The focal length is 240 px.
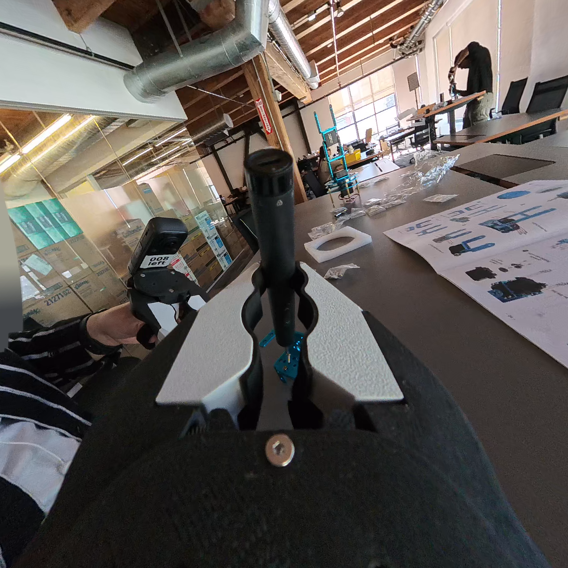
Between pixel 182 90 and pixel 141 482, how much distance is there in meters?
6.159

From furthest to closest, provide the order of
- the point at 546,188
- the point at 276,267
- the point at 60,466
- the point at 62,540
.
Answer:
the point at 546,188 → the point at 60,466 → the point at 276,267 → the point at 62,540

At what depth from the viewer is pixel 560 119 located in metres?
2.124

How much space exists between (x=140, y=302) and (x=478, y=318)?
0.365m

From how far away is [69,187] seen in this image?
2268mm

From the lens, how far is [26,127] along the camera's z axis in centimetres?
280.4

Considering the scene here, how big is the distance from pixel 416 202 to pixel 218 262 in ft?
12.457

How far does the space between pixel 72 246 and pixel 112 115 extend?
166.3 centimetres

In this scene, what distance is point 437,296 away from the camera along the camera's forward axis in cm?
28.1

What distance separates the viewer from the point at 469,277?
285 millimetres

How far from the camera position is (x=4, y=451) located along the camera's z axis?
0.752ft

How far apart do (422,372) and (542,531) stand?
0.447 feet

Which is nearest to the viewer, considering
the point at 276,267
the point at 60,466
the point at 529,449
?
the point at 276,267

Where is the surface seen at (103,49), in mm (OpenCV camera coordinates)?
(-2076, -2696, 2744)

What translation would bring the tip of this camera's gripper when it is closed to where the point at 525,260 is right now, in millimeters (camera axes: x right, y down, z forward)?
(279, -14, 121)

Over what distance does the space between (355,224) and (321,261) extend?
0.198 m

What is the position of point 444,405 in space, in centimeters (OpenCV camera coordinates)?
(4.2, 3.2, 6.2)

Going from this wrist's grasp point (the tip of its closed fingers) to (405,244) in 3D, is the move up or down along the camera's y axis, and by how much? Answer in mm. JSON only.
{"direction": "up", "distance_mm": 53}

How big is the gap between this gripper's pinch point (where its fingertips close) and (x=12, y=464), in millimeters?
322

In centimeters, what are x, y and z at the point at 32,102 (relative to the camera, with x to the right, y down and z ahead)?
(-212.5, -153.4, 201.8)

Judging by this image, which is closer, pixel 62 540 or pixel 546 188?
pixel 62 540

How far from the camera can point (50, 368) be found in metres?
0.351

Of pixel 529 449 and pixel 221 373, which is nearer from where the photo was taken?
pixel 221 373

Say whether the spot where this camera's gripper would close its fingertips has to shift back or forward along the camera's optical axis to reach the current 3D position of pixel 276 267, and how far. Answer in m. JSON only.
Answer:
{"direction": "back", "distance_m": 0.036}

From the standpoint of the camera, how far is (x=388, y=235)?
0.473 metres

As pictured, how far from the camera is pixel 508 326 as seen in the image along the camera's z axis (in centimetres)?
21.7

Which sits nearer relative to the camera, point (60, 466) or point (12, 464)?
point (12, 464)
